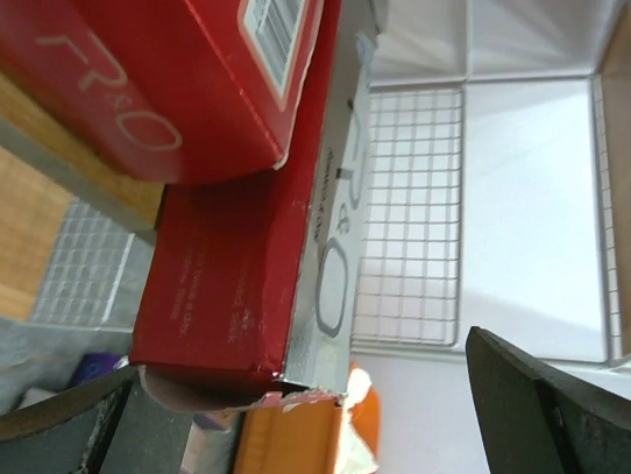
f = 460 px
- how far is the red carton at 182,87 off the gripper centerline, left or right (cm)?
- left: 2.2 centimetres
